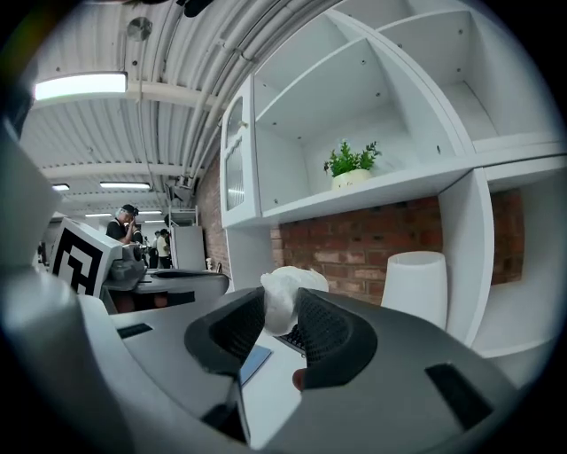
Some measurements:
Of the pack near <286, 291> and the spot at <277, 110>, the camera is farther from the spot at <277, 110>.
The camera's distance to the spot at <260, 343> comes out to 44.5 cm.
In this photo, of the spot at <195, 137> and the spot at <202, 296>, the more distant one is the spot at <195, 137>.
